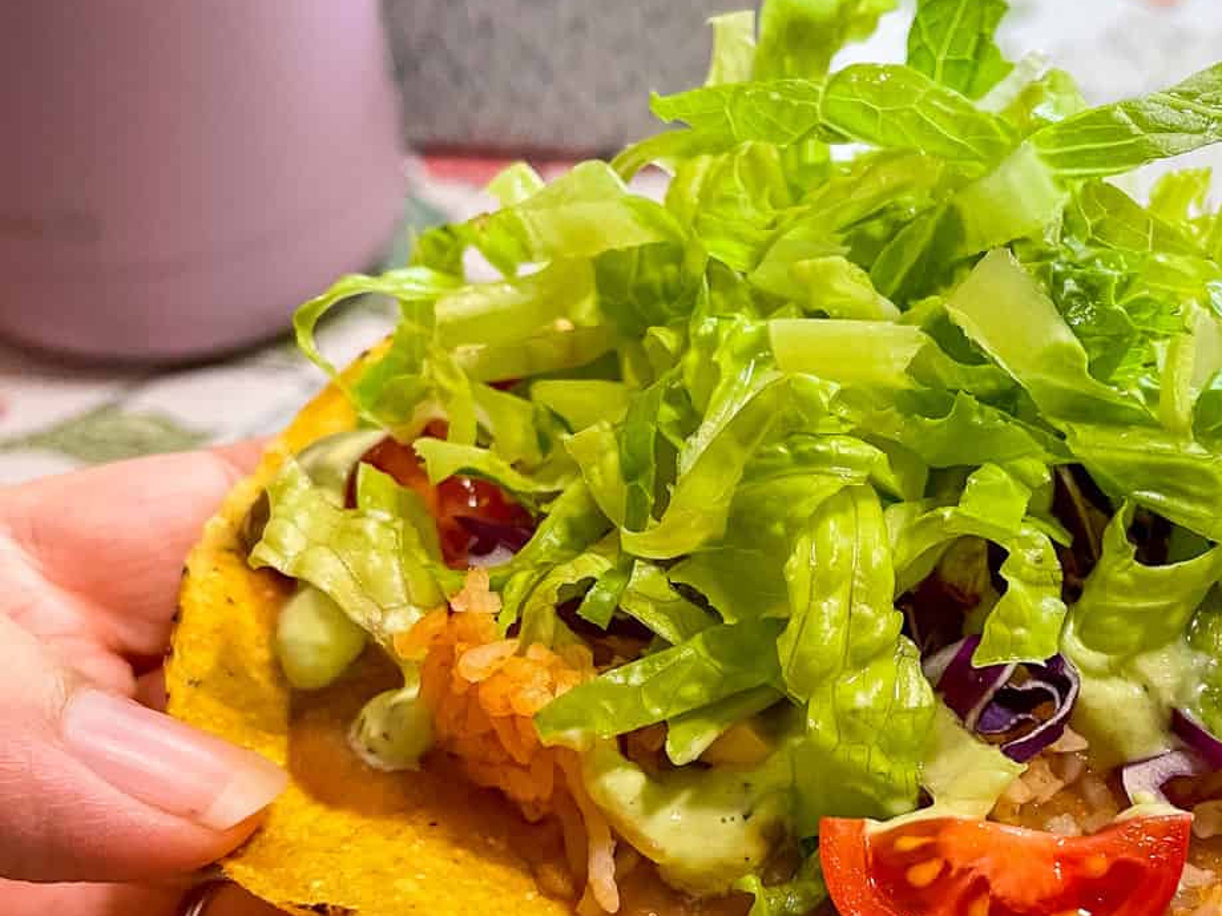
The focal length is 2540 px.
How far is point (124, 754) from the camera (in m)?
0.238
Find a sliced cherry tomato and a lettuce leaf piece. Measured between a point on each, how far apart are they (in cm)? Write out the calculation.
Sliced cherry tomato: pixel (1003, 896), depth ~ 22.7 cm
Lettuce leaf piece: pixel (1188, 116), depth ~ 23.9 cm
Offset across the image ~ 7.5 cm
Depth offset = 23.9 - 22.7 = 1.2 cm
Total distance = sqrt(offset across the image**2 + depth offset**2) = sqrt(7.5**2 + 1.2**2) = 7.6 cm
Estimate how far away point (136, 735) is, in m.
0.239
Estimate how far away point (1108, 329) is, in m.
0.243
